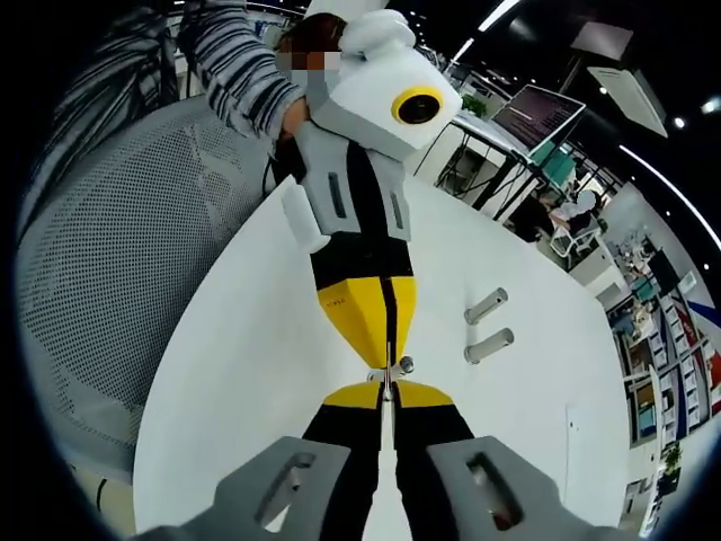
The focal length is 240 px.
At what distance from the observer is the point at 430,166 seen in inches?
71.03

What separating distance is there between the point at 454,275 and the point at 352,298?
0.276 meters

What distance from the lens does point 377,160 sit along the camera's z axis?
0.464 feet

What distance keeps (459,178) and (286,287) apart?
2482mm

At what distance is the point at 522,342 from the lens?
1.061 ft

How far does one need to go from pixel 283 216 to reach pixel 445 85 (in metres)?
0.252

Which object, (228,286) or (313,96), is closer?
(313,96)

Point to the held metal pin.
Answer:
(406, 363)

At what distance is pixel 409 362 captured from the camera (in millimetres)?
165

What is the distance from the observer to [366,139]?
12.2 centimetres

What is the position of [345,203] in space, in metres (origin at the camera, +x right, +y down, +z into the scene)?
(-0.015, -0.035, 0.112)

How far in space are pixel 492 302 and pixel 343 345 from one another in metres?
0.184

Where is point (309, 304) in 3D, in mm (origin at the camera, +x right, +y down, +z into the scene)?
(-66, 29, 233)

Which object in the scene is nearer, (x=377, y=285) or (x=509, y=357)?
(x=377, y=285)

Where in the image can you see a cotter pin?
[385, 377]

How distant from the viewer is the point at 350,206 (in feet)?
0.375

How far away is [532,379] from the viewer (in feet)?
0.935

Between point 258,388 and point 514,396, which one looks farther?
point 514,396

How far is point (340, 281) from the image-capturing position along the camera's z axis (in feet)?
0.342
